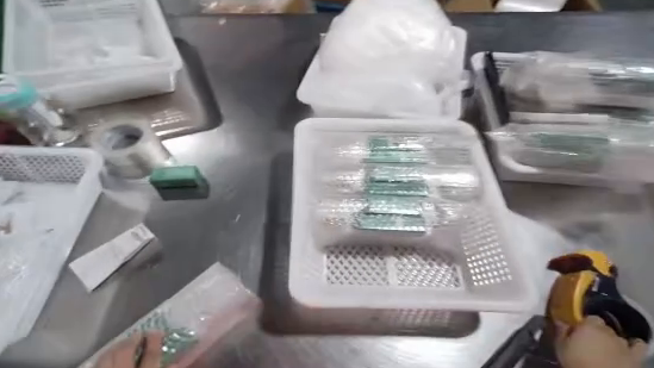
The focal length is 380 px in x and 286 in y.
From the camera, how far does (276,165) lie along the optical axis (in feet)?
2.422

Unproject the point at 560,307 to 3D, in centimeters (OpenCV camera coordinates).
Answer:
(33.9, 23.7, 60.4)

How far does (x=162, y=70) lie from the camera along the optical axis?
0.771 metres

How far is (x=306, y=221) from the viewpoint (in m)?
0.554

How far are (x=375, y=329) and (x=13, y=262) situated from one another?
0.573 meters

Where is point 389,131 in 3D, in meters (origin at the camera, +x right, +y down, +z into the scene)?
(0.106, -0.123, 0.664)

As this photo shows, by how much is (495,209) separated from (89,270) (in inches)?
25.54

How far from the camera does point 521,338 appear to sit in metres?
0.587

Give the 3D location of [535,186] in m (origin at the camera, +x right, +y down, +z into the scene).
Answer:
(0.416, 0.004, 0.796)

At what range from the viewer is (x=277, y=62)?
1.056m

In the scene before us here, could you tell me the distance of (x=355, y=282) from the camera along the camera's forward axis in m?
0.609

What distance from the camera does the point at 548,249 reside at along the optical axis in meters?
0.686

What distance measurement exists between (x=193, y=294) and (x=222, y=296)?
37 millimetres

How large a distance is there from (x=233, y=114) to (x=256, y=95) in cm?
11.0

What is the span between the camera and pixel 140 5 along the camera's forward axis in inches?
35.47

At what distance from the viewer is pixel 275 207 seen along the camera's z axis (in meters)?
0.701

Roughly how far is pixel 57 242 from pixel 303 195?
1.278ft
